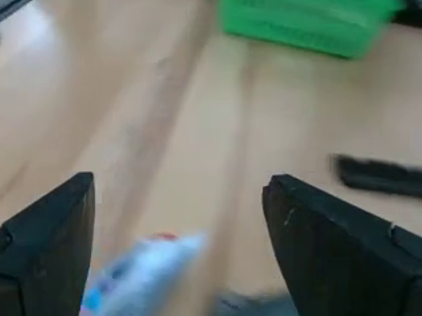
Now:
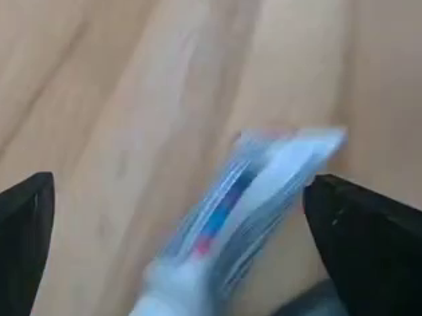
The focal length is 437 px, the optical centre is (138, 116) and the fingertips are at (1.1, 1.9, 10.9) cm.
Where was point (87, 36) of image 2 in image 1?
[24, 176]
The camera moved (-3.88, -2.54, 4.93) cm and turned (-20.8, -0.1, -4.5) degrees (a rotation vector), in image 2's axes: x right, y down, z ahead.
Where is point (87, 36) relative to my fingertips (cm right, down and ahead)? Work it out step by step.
In image 1: (24, 176)
Lens distortion: small
With the camera's turn undone = (24, 176) rotated by (20.8, 0.1, 4.5) degrees = (24, 6)
Shift in x = 24 - 87 = -63 px
Pixels from centre = 24 - 138 = -114 px
Depth = (focal length * move right - pixels from centre * move ahead) / shift = (437 * (-3.88) - (-114) * 4.93) / (-63) = (-1695.56 - (-562.02)) / (-63) = -1133.54 / (-63) = 18.0 cm
Right of the camera = (x - centre x) * depth / focal length = (87 - 138) * 18.0 / 437 = -2.1 cm
Down from the camera = (y - centre y) * depth / focal length = (36 - 116) * 18.0 / 437 = -3.3 cm
From the fingertips = (right, down, depth) - fingertips = (-2.1, -3.3, 18.0) - (1.1, 1.9, 10.9) = (-3.2, -5.2, 7.1) cm
If I closed now, would that point be between the fingertips? no
